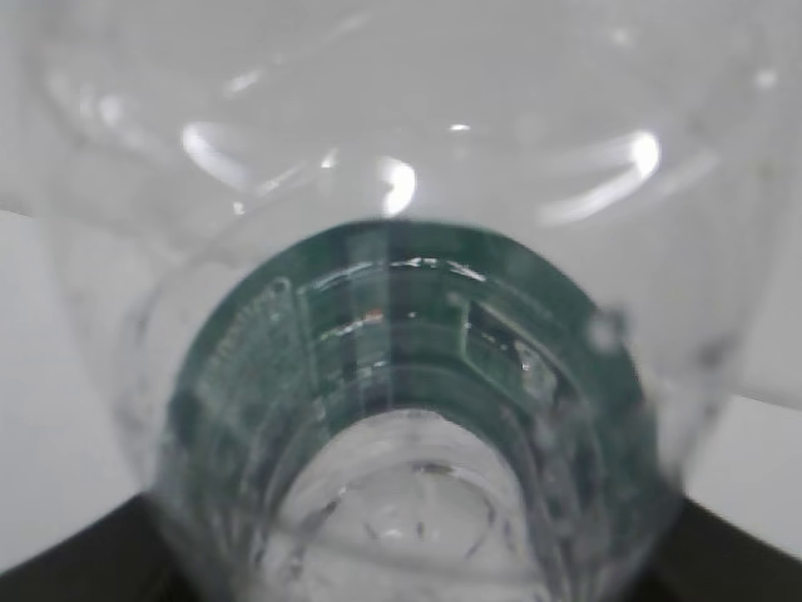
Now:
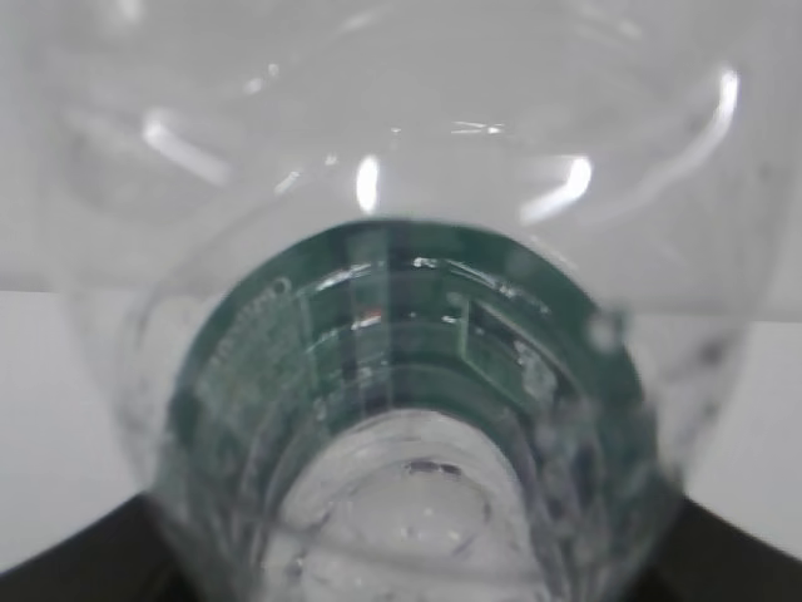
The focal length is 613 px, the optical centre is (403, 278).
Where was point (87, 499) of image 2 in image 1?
[114, 451]
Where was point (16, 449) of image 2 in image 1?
[54, 387]
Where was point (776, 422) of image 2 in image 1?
out of view
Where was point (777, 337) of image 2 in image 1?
out of view
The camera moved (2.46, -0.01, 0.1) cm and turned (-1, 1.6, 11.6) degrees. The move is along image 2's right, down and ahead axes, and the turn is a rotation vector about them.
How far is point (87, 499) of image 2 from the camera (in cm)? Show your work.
In image 1: (114, 451)
Lens distortion: small
With the camera's turn undone = (114, 451) rotated by (1, -1.6, -11.6) degrees = (135, 498)
Parallax in x = 135 − 87 = 48 px
Pixels from centre = 135 − 403 = -268 px
Depth = (focal length × move right − pixels from centre × move ahead) / parallax = (613 × 2.46 − (-268) × 0.1) / 48 = (1507.98 − (-26.8)) / 48 = 1534.78 / 48 = 32.0 cm
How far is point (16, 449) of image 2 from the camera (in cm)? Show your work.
In image 1: (54, 387)
Lens distortion: small
With the camera's turn undone = (54, 387) rotated by (1, -1.6, -11.6) degrees = (61, 448)
Parallax in x = 61 − 16 = 45 px
Pixels from centre = 61 − 403 = -342 px
Depth = (focal length × move right − pixels from centre × move ahead) / parallax = (613 × 2.46 − (-342) × 0.1) / 45 = (1507.98 − (-34.2)) / 45 = 1542.18 / 45 = 34.3 cm
